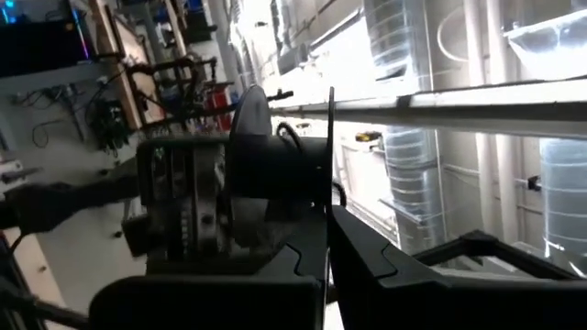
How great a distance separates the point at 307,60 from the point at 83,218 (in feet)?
12.123

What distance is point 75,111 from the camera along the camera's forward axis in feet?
8.853

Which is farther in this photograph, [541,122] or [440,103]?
[440,103]

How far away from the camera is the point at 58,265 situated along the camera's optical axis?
2.024 meters

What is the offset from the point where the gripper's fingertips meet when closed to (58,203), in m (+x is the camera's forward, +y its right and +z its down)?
(0.409, -0.428, 0.044)

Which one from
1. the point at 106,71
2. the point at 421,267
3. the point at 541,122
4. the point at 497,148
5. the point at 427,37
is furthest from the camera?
the point at 427,37

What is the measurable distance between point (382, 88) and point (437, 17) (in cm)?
65.8

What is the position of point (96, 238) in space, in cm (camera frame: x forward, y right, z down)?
(257.1, -173.5, 62.3)

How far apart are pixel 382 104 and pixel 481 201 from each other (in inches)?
42.89

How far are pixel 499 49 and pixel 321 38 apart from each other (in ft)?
8.893

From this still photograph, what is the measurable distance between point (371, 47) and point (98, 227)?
9.588 ft

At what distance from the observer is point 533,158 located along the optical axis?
6.278 ft

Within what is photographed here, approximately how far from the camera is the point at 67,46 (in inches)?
74.32

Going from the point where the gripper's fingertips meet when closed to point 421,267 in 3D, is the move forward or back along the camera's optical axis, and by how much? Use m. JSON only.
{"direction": "back", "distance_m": 0.048}

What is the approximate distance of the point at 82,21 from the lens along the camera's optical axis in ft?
6.409

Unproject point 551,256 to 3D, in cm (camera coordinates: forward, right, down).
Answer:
(144.2, 125.7, 43.6)

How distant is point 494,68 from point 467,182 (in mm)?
1016

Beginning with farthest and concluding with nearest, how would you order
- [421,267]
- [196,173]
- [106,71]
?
[106,71] > [196,173] > [421,267]

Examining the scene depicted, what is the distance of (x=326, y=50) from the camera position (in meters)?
4.183

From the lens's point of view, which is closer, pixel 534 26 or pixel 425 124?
pixel 534 26

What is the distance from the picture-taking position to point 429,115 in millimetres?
1627

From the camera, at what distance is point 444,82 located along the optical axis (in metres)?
2.292

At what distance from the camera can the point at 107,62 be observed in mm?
1752

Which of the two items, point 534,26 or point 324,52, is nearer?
point 534,26

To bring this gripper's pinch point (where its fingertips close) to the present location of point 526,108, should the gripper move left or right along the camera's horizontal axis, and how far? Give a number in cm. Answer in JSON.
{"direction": "right", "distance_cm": 84.1}

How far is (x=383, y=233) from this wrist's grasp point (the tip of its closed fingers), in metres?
3.850

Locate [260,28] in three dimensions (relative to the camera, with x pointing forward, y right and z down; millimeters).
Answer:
(5215, -607, -2443)
